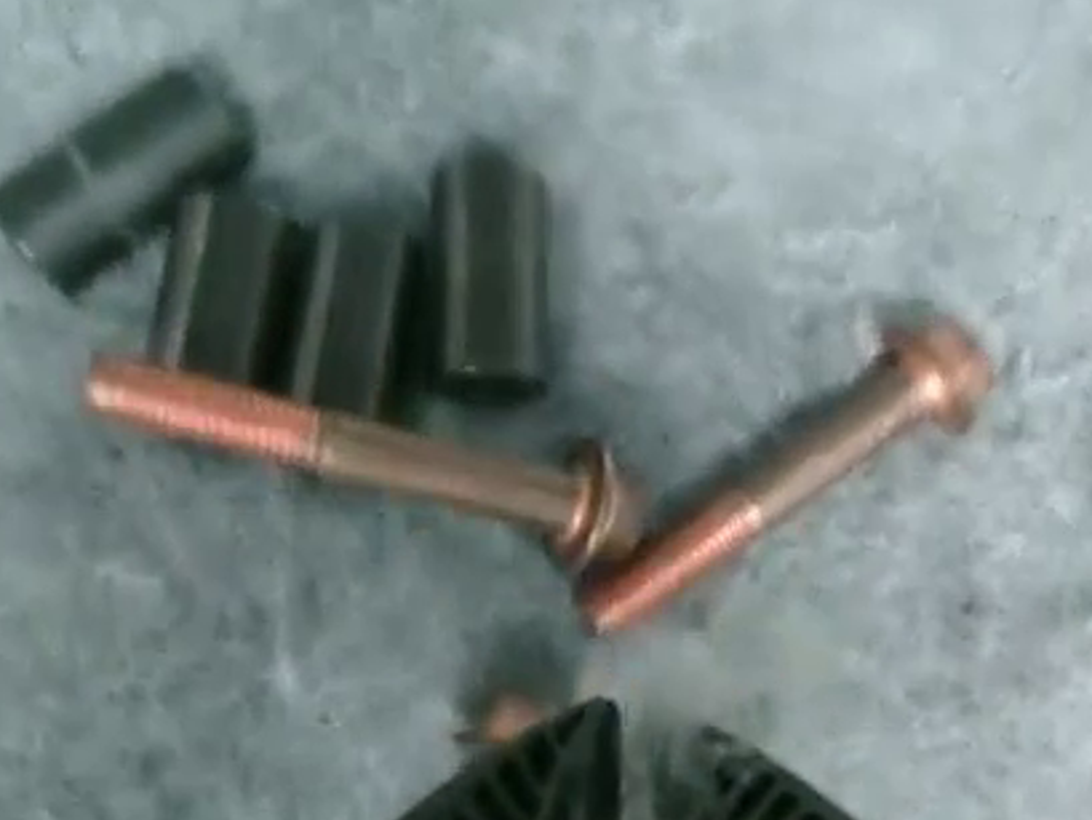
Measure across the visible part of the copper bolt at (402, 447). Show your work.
Real size ≈ 7.1 cm
Edges: (134, 361), (637, 523)
Size in pixels = √((637 − 134)² + (523 − 361)²) = 528 px
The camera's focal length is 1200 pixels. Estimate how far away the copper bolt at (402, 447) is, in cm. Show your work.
Depth = focal length × real size / size in pixels = 1200 × 7.1 / 528 = 16.1 cm
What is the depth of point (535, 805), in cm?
11.0
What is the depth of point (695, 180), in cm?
20.1
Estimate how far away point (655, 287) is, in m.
0.20
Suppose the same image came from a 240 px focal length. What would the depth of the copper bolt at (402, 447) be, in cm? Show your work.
Depth = focal length × real size / size in pixels = 240 × 7.1 / 528 = 3.2 cm
